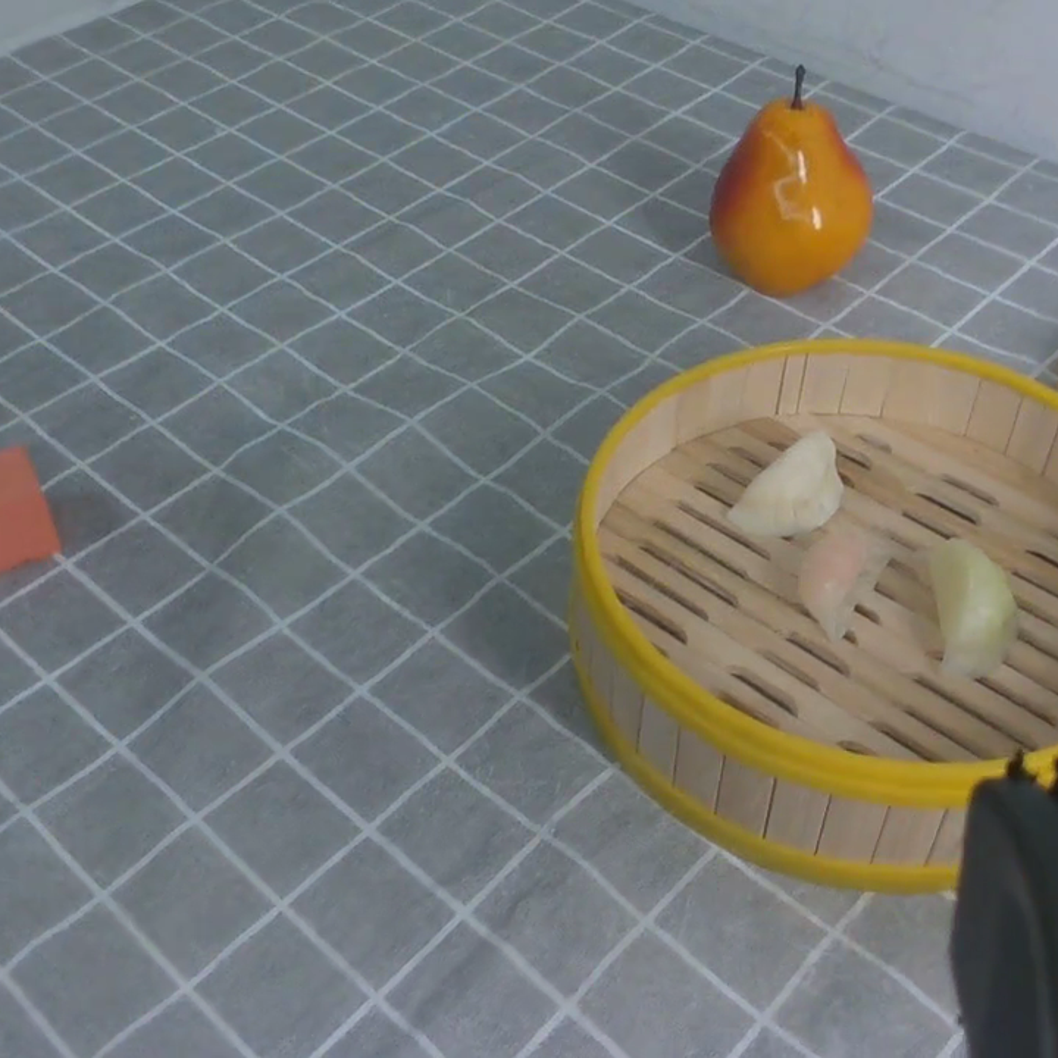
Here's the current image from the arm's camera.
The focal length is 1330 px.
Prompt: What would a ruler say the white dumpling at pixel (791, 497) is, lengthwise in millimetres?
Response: 48 millimeters

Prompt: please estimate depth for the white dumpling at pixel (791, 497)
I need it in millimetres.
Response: 540 millimeters

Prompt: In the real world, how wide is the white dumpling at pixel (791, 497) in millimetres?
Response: 32 millimeters

